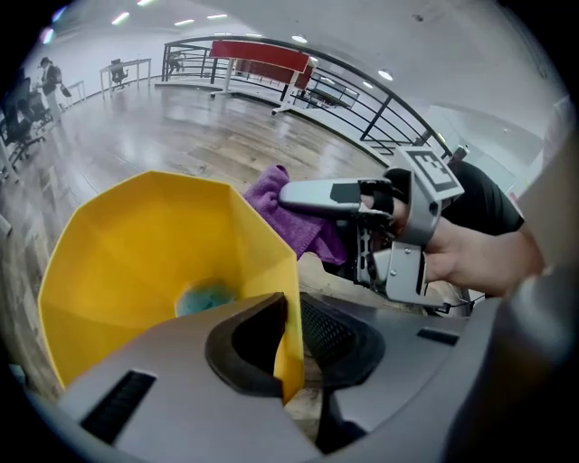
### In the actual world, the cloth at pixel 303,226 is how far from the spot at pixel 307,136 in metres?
roughly 1.469 metres

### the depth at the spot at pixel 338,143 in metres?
roughly 1.570 metres

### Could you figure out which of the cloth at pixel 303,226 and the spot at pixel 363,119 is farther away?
the spot at pixel 363,119

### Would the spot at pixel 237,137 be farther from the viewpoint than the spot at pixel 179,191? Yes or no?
yes

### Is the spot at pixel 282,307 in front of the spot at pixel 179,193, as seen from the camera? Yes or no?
yes

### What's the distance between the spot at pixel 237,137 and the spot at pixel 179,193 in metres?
roughly 0.850 metres

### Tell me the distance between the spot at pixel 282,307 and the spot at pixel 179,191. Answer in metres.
roughly 0.172 metres

